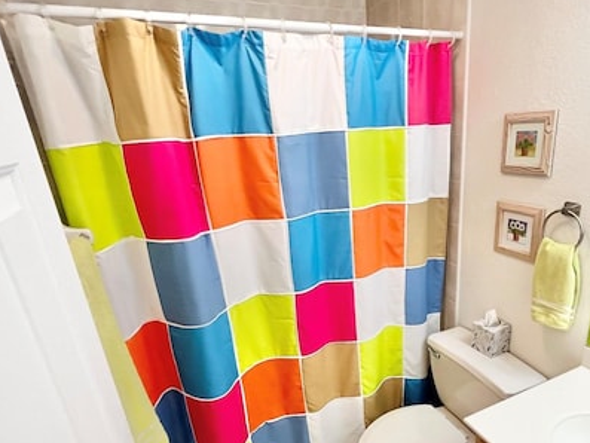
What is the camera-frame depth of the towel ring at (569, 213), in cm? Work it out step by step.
Edges: (576, 202), (576, 247)
Physical size across the view ≈ 14.1 cm
Apparent size = 247 - 202 = 45 px
Focal length ≈ 390 px
Distance = focal length × physical size / apparent size = 390 × 14.1 / 45 = 122.2 cm
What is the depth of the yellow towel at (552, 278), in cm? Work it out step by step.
Edges: (561, 242), (549, 328)
Physical size across the view ≈ 27.6 cm
Apparent size = √((561 - 549)² + (328 - 242)²) = 87 px
Distance = focal length × physical size / apparent size = 390 × 27.6 / 87 = 123.7 cm
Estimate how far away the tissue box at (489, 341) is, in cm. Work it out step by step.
Edges: (471, 338), (510, 338)
Physical size across the view ≈ 15.2 cm
Apparent size = 510 - 471 = 39 px
Distance = focal length × physical size / apparent size = 390 × 15.2 / 39 = 152.0 cm
